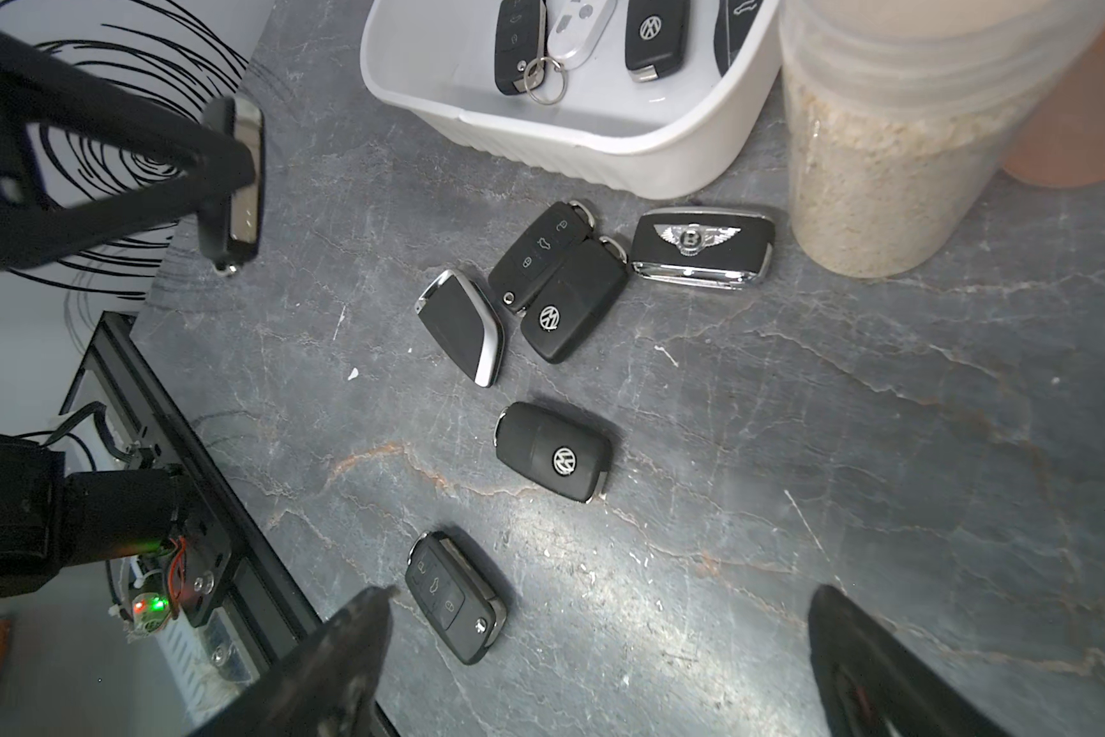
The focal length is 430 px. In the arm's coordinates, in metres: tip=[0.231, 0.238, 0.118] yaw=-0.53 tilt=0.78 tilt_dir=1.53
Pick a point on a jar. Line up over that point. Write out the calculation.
Jar: at (881, 169)
Spot straight below the gripper: (707, 521)
Gap right in the picture ≈ 0.067 m
Gap up in the picture ≈ 0.097 m
Picture right, in the arm's axes = (cos(yaw), sin(yaw)) = (cos(-0.53), sin(-0.53)) = (0.863, -0.506)
Picture up, in the arm's axes = (-sin(yaw), cos(yaw)) = (0.506, 0.863)
Move = gap right · picture right + gap up · picture up = 0.067 · (0.863, -0.506) + 0.097 · (0.506, 0.863) = (0.107, 0.050) m
Target = tip + move = (0.231, 0.238) + (0.107, 0.050) = (0.338, 0.288) m
Length of the move = √(0.107² + 0.050²) = 0.118 m
Lined up before the move (within 0.02 m)? 0.118 ≥ 0.02, so no
